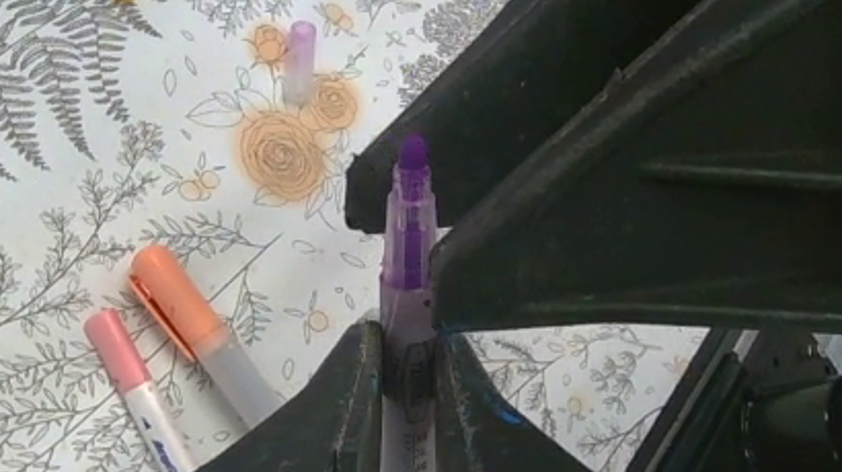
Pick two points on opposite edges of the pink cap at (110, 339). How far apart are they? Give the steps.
Physical size: about 3.1 cm
Edge pixels: (96, 313), (136, 387)
Size in the image = sqrt((136 - 96)^2 + (387 - 313)^2) = 84 px
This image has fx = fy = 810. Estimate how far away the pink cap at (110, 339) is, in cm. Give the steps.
Distance from the camera = focal length * physical size / size in the image = 810 * 3.1 / 84 = 29.9 cm
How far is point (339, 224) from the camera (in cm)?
37.0
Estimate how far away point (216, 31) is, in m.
0.36
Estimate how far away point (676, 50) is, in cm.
11.3
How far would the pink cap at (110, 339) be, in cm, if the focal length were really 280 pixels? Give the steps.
Distance from the camera = focal length * physical size / size in the image = 280 * 3.1 / 84 = 10.3 cm
